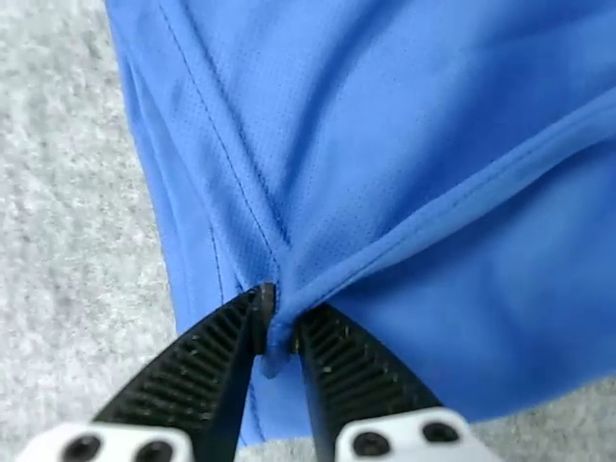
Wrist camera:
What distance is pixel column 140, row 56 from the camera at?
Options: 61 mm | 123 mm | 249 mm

123 mm

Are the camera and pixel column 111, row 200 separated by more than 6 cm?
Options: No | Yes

Yes

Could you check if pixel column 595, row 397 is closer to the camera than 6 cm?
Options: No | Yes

No

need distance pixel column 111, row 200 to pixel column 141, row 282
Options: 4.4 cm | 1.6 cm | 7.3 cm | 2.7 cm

2.7 cm

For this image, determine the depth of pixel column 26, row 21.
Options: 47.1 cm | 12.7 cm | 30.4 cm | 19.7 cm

12.7 cm

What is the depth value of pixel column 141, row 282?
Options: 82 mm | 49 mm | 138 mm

138 mm

